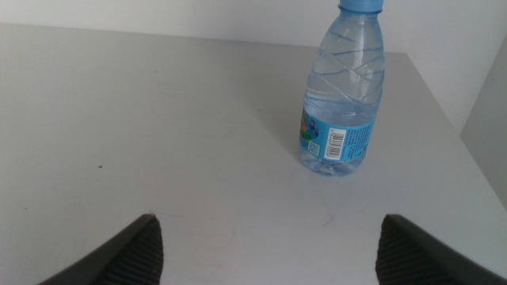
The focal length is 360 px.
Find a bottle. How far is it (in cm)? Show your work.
Location: (345, 77)
Edges: (307, 78), (381, 93)
Size in pixels = √((381 − 307)² + (93 − 78)²) = 76 px
Real size ≈ 6.1 cm
Depth = focal length × real size / size in pixels = 360 × 6.1 / 76 = 28.9 cm
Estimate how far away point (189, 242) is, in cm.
27.4
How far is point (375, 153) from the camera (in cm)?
37.6
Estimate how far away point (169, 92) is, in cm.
46.8
